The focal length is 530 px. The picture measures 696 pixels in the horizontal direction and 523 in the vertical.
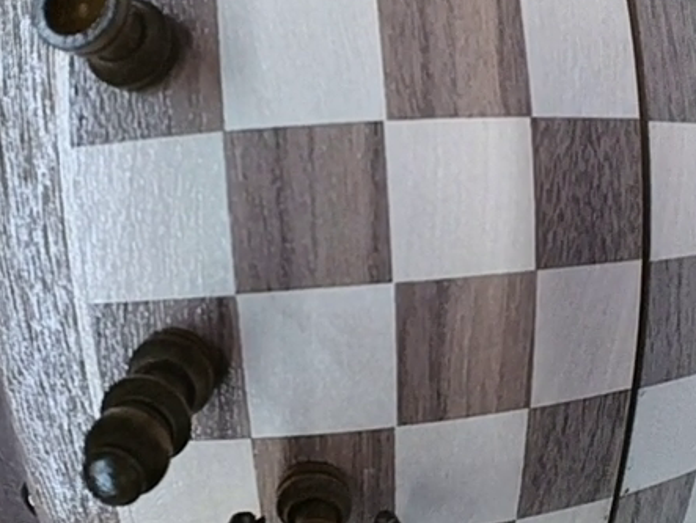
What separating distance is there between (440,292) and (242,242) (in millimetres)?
39

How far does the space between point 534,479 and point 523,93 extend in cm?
8.6

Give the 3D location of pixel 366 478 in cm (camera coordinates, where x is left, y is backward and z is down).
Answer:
(-0.5, -10.8, 4.6)

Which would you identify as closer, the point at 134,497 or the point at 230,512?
the point at 134,497

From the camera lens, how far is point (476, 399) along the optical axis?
0.108 m

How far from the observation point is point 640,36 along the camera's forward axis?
0.325 feet

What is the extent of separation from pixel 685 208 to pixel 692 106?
24mm

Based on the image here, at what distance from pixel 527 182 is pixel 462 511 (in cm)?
7.4

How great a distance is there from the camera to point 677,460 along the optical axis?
119 mm

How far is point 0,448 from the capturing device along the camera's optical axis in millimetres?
123

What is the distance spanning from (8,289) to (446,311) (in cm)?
8.9

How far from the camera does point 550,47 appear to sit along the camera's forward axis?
9.7cm

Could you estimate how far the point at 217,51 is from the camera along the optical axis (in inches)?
3.56

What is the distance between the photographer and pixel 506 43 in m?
0.096

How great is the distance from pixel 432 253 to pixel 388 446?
1.63 inches

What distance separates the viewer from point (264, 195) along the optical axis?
0.096 m

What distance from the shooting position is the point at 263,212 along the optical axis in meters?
0.097

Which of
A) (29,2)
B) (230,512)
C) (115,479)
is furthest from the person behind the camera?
(230,512)

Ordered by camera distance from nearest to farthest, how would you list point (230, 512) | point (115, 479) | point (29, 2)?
point (115, 479)
point (29, 2)
point (230, 512)

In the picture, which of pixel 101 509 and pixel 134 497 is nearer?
pixel 134 497

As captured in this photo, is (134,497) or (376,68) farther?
(376,68)

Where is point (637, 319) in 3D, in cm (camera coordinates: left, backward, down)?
(-6.6, -11.0, 1.3)

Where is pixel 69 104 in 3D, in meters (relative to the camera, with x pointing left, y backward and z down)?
(0.053, -0.089, -0.030)
